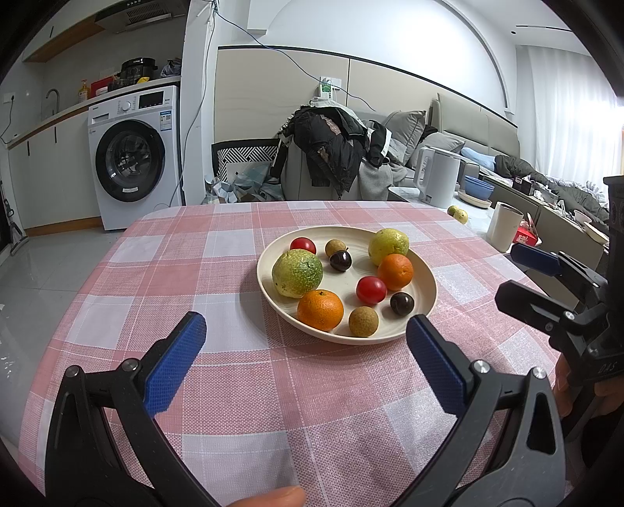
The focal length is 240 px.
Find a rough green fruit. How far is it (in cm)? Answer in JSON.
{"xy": [297, 272], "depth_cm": 21.2}
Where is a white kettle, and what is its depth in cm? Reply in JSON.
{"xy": [436, 168], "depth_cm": 76.7}
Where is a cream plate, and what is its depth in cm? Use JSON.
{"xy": [423, 289], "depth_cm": 24.4}
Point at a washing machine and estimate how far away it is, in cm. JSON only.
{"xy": [133, 129], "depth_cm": 93.1}
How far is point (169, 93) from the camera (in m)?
0.918
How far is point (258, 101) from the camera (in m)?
1.519
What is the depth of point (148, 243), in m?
0.311
